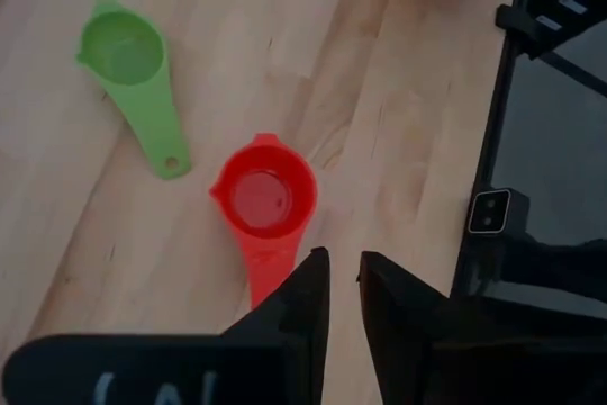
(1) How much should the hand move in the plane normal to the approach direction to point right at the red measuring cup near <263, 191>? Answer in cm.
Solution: 5.7 left / 4.1 down
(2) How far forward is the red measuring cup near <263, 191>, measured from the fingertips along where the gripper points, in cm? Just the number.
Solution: 20.6
